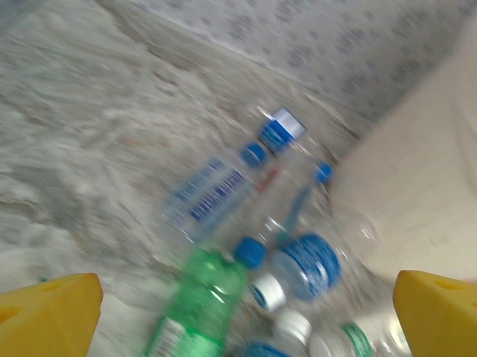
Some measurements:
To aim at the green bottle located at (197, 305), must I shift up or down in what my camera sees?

down

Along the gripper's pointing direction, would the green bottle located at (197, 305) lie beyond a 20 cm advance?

nope

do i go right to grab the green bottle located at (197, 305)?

nope

